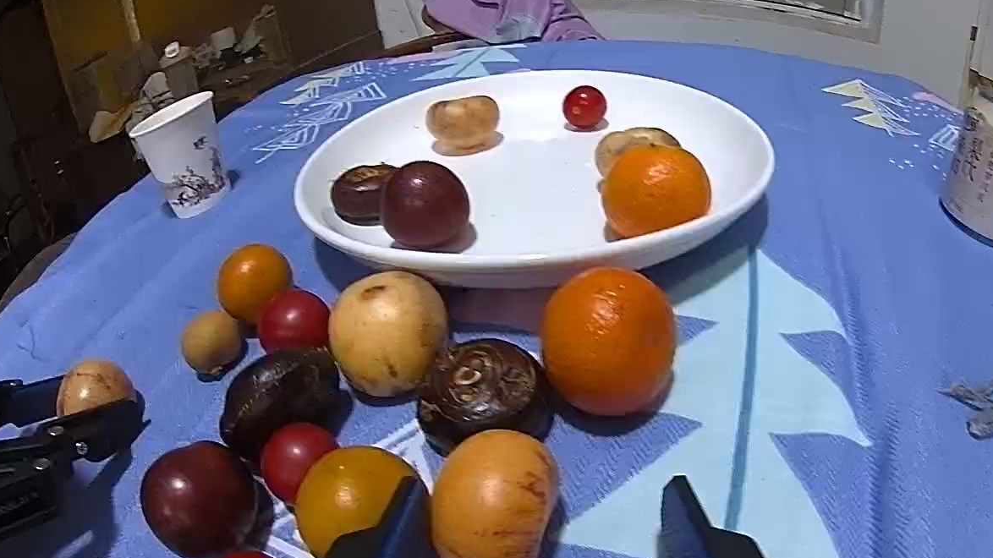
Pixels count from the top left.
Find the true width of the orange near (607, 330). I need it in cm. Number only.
4.1

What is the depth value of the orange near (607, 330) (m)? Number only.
0.148

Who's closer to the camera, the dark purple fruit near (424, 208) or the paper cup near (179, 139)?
dark purple fruit

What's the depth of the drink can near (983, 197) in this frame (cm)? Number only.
22.3

